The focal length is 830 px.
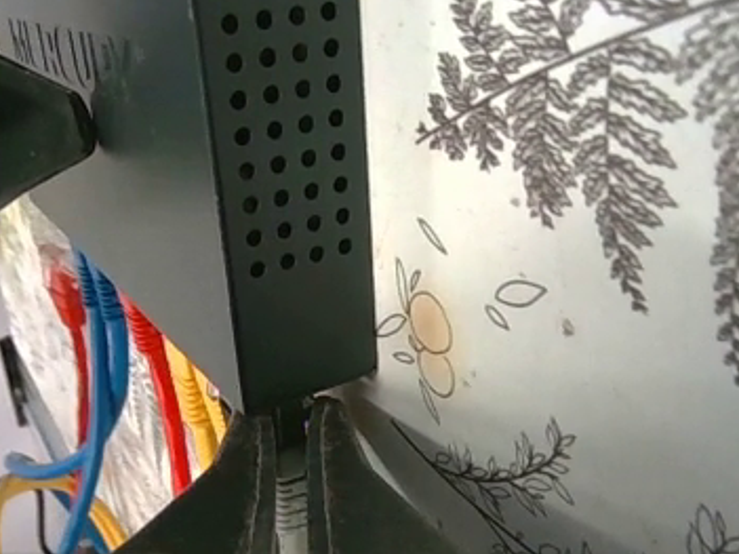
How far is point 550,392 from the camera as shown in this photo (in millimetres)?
104

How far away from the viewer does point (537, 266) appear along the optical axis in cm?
10.0

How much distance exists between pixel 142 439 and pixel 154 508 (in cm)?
3.6

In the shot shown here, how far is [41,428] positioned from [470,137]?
2.084 ft

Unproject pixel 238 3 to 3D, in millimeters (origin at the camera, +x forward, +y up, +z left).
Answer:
(109, 36, 17)

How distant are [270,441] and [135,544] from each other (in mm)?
40

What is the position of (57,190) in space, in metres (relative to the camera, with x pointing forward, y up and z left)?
(0.209, 0.022, 0.081)

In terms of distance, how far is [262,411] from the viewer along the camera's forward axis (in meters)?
0.129

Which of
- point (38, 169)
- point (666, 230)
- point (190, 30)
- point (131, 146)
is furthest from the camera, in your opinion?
point (38, 169)

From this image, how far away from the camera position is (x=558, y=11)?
0.088m

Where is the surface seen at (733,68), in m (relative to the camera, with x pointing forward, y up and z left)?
(0.074, 0.018, -0.031)

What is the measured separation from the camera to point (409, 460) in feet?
0.456

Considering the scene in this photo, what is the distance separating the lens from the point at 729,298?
79mm

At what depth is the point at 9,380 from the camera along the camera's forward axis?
731mm

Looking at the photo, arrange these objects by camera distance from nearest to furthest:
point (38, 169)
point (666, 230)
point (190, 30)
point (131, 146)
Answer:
point (666, 230)
point (190, 30)
point (131, 146)
point (38, 169)

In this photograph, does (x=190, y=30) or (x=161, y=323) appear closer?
(x=190, y=30)

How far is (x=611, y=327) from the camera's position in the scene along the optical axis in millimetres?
93

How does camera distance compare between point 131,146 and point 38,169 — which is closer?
point 131,146

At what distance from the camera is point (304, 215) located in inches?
4.86

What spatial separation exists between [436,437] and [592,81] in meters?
0.063

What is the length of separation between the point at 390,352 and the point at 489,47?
2.16 inches

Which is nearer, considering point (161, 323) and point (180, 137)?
point (180, 137)
